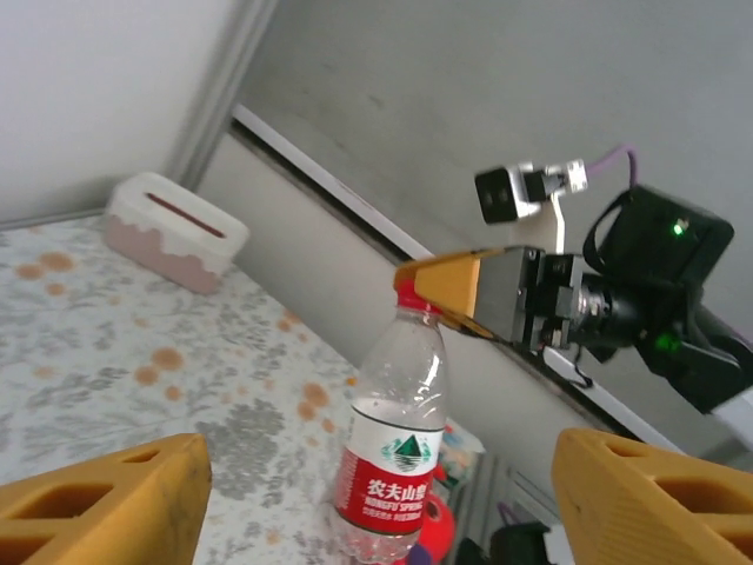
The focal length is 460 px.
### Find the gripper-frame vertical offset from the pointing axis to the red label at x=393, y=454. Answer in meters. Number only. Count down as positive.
0.138

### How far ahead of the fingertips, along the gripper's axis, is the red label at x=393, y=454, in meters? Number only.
0.134

